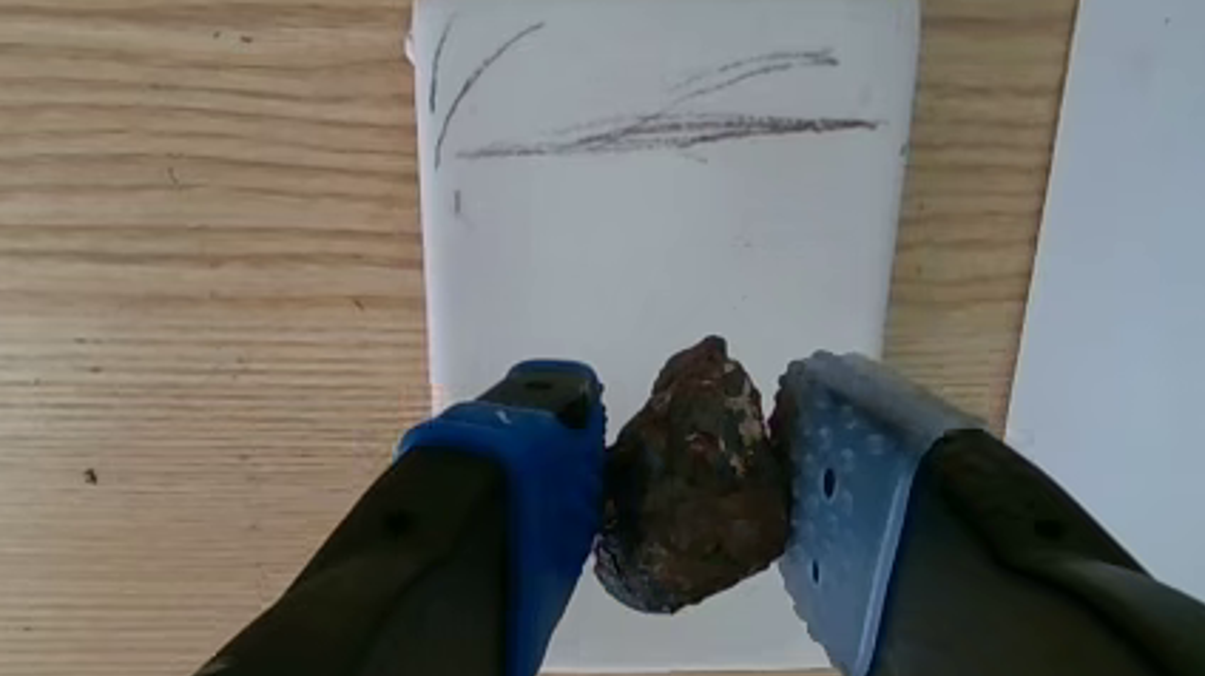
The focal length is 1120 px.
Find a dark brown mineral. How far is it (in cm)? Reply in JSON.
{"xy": [697, 475], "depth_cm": 12.7}
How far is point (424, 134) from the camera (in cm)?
14.0
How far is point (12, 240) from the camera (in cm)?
15.8
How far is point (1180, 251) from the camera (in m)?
0.162
